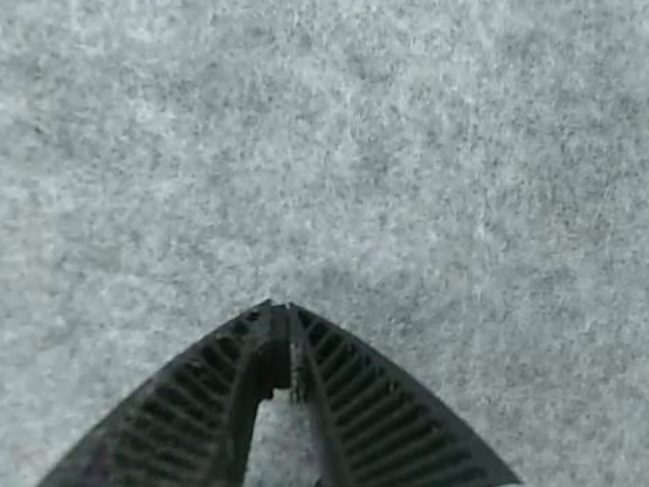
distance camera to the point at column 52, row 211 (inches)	5.3
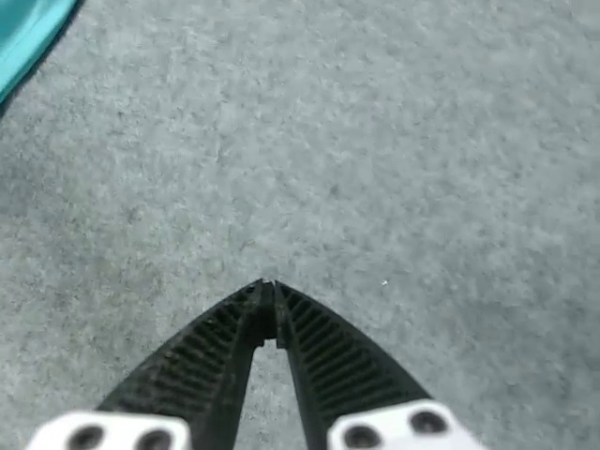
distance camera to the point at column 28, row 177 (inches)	9.8
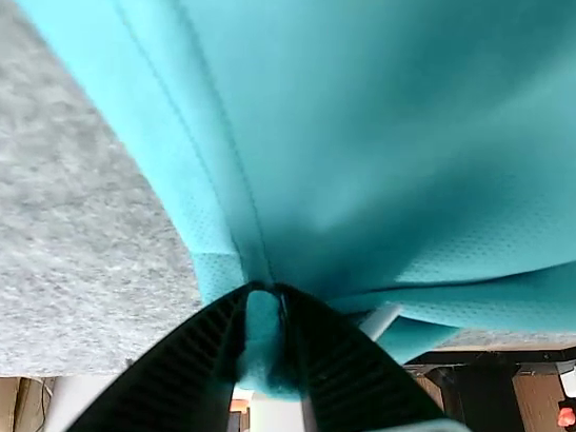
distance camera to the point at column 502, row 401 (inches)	10.8
